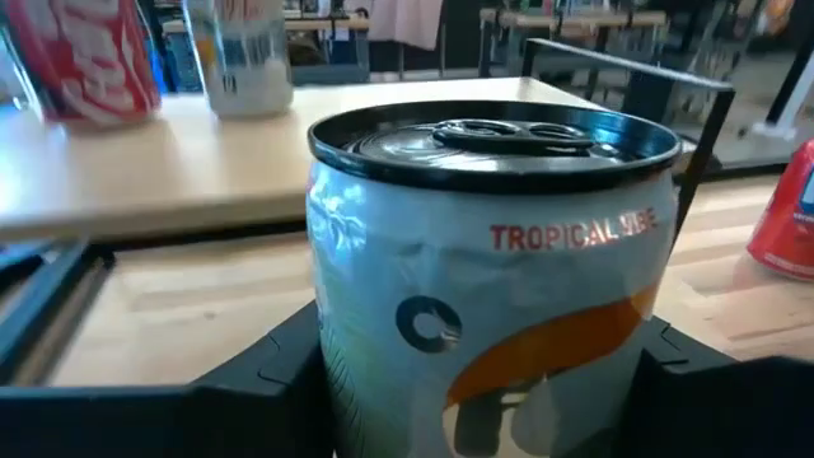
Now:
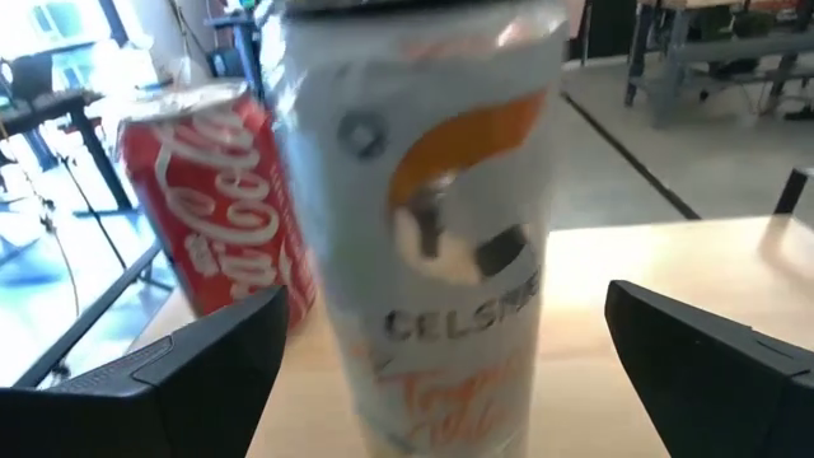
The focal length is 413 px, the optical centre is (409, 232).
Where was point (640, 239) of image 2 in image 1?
[433, 93]
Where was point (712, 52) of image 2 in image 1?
[540, 65]
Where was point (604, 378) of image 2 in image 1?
hidden
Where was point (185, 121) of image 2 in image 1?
out of view
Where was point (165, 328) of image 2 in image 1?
[6, 150]
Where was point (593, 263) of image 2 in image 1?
[396, 101]
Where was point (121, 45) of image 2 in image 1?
out of view
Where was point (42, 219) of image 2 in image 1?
out of view
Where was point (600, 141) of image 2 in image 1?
hidden
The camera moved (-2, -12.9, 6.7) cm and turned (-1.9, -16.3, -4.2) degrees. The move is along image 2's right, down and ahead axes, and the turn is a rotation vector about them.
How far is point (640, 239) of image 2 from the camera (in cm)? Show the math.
In image 1: (433, 93)
Lens distortion: small
Without the rotation = (433, 93) rotated by (1.9, 16.3, 4.2) degrees = (569, 75)
Disparity in y = 75 - 239 = -164 px
Pixels from centre = 75 - 232 = -157 px
Depth = (focal length * move down - pixels from centre * move ahead) / disparity = (413 * (-12.9) - (-157) * 6.7) / (-164) = (-5327.7 - (-1051.9)) / (-164) = -4275.8 / (-164) = 26.1 cm
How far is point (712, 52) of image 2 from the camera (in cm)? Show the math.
In image 1: (540, 65)
Lens distortion: small
Without the rotation = (540, 65) rotated by (1.9, 16.3, 4.2) degrees = (705, 38)
Disparity in y = 38 - 52 = -14 px
Pixels from centre = 38 - 232 = -194 px
Depth = (focal length * move down - pixels from centre * move ahead) / disparity = (413 * (-12.9) - (-194) * 6.7) / (-14) = (-5327.7 - (-1299.8)) / (-14) = -4027.9 / (-14) = 287.7 cm
